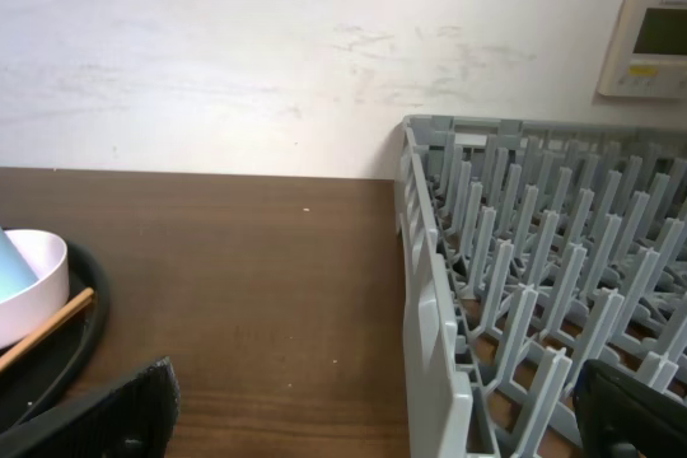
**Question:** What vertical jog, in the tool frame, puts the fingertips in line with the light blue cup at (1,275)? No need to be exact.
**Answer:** 9 centimetres down

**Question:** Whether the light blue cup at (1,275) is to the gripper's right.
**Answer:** no

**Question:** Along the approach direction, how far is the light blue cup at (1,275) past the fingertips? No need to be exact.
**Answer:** 19 centimetres

